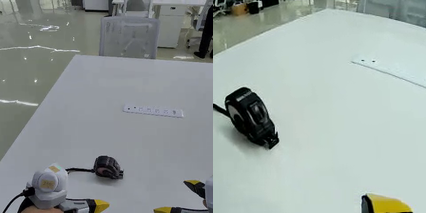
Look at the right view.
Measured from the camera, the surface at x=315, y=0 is 446.9 cm away.
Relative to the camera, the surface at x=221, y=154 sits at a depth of 31.4 cm.
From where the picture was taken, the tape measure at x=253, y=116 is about 31.6 cm away.
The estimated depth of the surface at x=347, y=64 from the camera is 56.0 cm.
